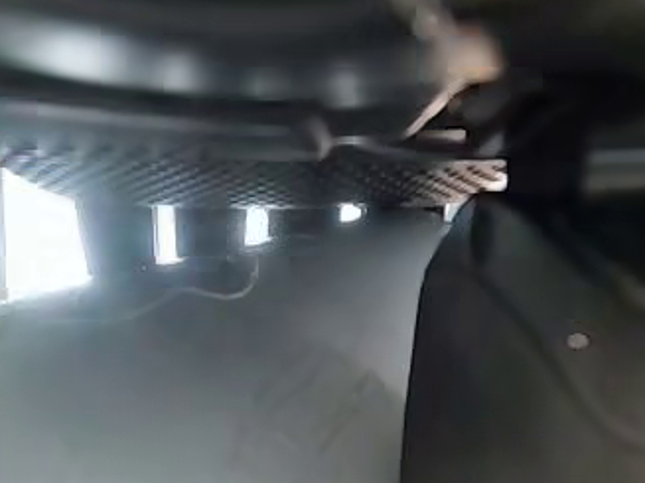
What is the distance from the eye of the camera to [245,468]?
0.231ft

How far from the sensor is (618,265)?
51 mm

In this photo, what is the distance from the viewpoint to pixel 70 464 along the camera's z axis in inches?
2.52

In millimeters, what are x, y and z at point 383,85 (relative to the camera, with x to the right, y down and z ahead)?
(5, -14, 58)

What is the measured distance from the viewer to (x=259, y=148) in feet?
0.209

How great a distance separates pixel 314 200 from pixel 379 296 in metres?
0.017

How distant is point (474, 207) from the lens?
0.063 m

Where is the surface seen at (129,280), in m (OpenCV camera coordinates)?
(-0.026, 0.005, 0.079)

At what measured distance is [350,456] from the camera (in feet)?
0.250

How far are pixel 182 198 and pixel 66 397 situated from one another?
0.032 metres

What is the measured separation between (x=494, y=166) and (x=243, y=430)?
0.045m

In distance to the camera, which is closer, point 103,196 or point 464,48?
point 464,48

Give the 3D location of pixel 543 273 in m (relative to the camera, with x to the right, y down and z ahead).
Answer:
(0.019, 0.003, 0.055)

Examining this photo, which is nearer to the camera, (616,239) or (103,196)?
(616,239)

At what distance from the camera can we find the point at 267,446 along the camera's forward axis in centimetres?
7.3

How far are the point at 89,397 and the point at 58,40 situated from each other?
40mm

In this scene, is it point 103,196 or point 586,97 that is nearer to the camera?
point 586,97

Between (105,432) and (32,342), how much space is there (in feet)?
0.049

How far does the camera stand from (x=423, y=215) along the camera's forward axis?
94 millimetres

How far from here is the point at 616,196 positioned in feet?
0.187
